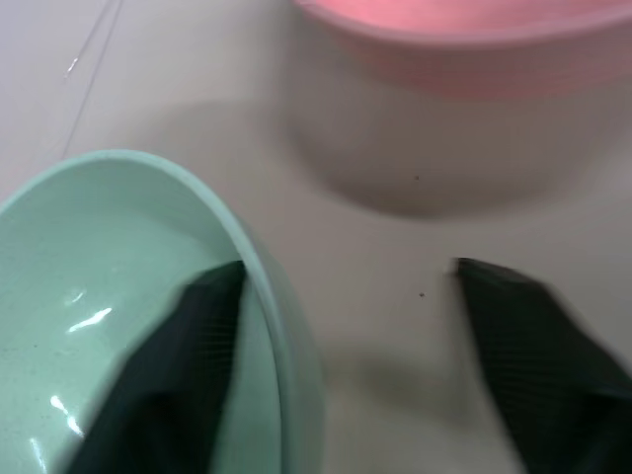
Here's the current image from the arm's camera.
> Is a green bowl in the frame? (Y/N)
Y
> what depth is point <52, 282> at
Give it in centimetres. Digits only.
14.2
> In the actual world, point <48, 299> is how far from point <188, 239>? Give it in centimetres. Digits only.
6.1
